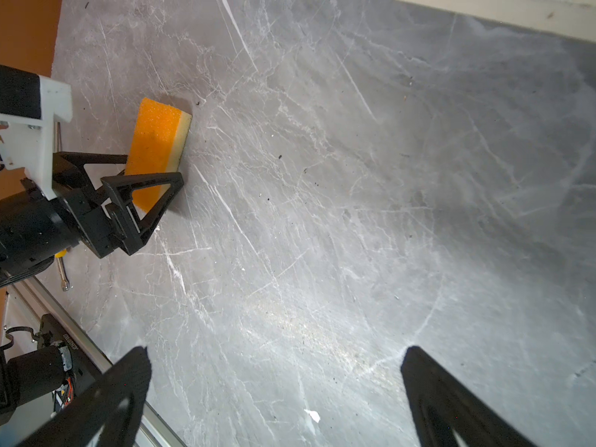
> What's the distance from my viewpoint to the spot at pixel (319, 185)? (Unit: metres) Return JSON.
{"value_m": 0.211}
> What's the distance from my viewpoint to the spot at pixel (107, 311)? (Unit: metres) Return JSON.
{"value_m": 0.344}
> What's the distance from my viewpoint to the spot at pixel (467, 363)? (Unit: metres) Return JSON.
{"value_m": 0.169}
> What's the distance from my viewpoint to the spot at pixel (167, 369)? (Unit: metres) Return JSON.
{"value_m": 0.288}
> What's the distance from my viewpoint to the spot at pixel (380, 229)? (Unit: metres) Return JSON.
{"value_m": 0.191}
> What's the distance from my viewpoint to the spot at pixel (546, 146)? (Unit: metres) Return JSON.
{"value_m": 0.154}
